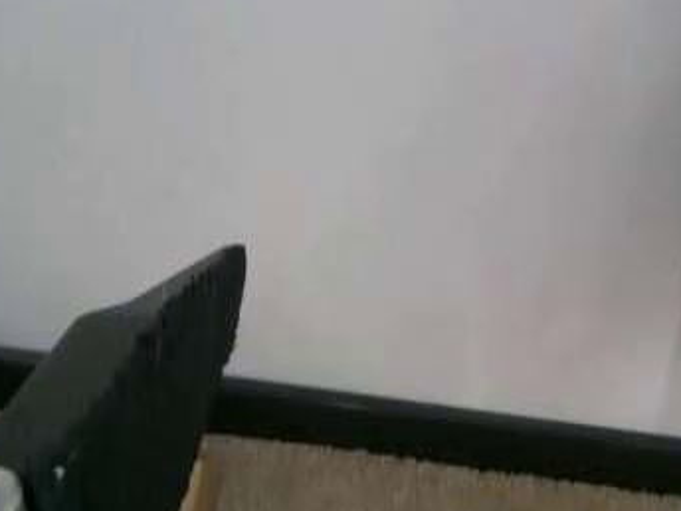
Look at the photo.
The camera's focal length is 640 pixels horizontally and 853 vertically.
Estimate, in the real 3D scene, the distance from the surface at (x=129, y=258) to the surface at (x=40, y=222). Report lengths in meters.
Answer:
~0.064 metres
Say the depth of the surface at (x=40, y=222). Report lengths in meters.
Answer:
~0.510 metres
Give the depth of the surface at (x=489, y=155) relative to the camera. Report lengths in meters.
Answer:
~0.426 metres
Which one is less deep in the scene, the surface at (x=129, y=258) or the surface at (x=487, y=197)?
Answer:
the surface at (x=487, y=197)
